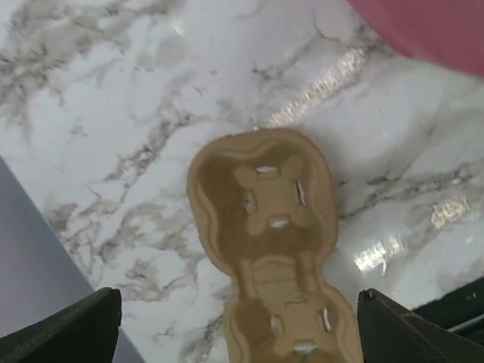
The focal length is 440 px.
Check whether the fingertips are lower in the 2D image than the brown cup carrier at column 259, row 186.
yes

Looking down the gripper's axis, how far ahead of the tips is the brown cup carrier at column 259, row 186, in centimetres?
17.4 cm

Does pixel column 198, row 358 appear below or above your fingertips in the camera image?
below

